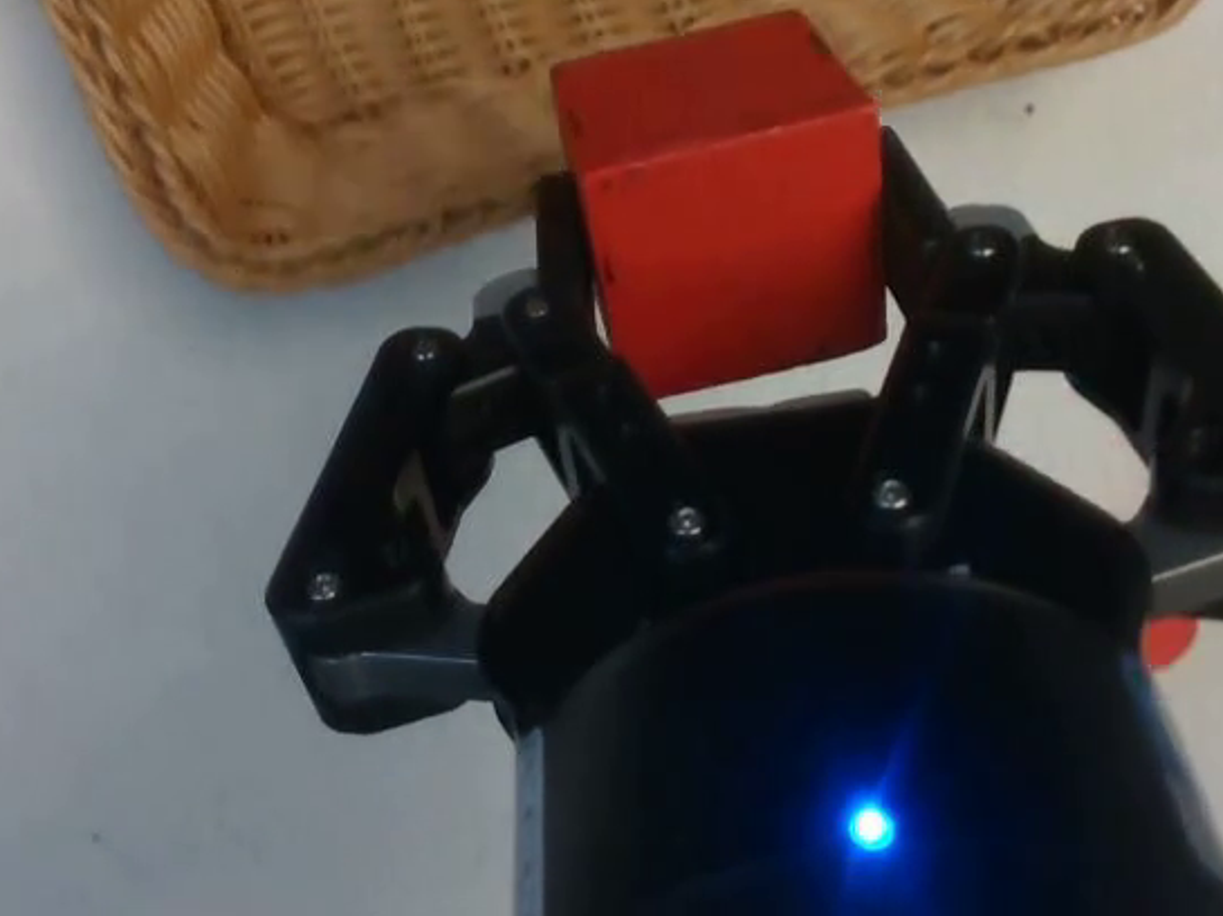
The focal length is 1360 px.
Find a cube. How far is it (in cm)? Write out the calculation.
Location: (728, 200)
Opposite edges: (587, 236), (883, 168)
Size in the image = sqrt((883 - 587)^2 + (236 - 168)^2) = 304 px
Real size ≈ 4.5 cm
Depth = focal length * real size / size in the image = 1360 * 4.5 / 304 = 20.1 cm
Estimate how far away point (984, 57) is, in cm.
36.3
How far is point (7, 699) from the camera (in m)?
0.463
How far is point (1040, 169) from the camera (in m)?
0.441
